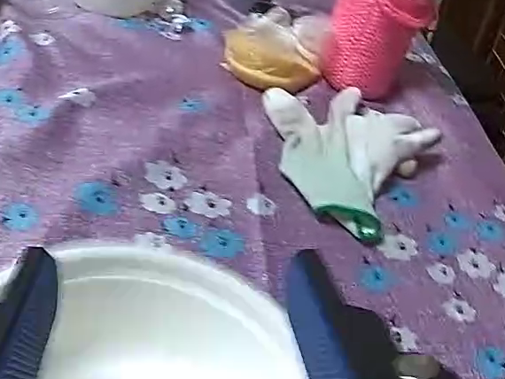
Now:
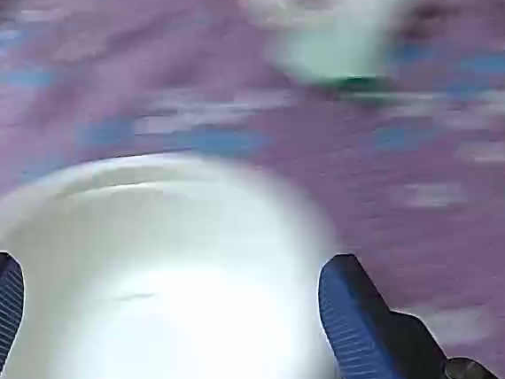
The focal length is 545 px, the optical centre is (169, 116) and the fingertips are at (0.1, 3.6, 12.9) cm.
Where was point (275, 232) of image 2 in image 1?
[276, 359]
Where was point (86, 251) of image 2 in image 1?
[76, 336]
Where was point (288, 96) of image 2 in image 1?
[281, 207]
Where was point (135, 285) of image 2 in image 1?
[121, 375]
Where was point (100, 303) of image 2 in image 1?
out of view
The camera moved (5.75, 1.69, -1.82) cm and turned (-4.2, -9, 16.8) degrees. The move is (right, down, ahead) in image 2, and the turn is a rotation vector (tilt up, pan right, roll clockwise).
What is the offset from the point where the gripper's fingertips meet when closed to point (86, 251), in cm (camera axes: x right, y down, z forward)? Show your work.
In image 1: (76, 336)
Lens distortion: significant, but it mostly cancels in the depth
With the camera's turn undone = (76, 336) rotated by (4.2, 9, -16.8) degrees = (222, 295)
Shift in x = 222 - 86 = 136 px
Pixels from centre = 222 - 169 = 53 px
Depth = (focal length · move right - pixels from centre · move ahead) / shift = (545 · 5.75 - 53 · (-1.82)) / 136 = (3133.75 - (-96.46)) / 136 = 3230.21 / 136 = 23.8 cm
Right of the camera ≈ -3.7 cm
Down from the camera ≈ 6.1 cm
Offset = (right, down, depth) - fingertips = (-3.7, 6.1, 23.8) - (0.1, 3.6, 12.9) = (-3.8, 2.5, 10.9) cm
Would closing now pinch that exact spot? no
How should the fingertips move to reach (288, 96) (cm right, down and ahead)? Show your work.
In image 1: (281, 207)
Lens distortion: small
With the camera's turn undone = (281, 207) rotated by (4.2, 9, -16.8) degrees = (389, 120)
Shift in x = 389 - 288 = 101 px
Pixels from centre = 389 - 169 = 220 px
Depth = (focal length · move right - pixels from centre · move ahead) / shift = (545 · 5.75 - 220 · (-1.82)) / 101 = (3133.75 - (-400.4)) / 101 = 3534.15 / 101 = 35.0 cm
Right of the camera ≈ 7.8 cm
Down from the camera ≈ -1.3 cm
Offset = (right, down, depth) - fingertips = (7.8, -1.3, 35.0) - (0.1, 3.6, 12.9) = (7.7, -4.9, 22.1) cm
Would closing now pinch that exact spot? no
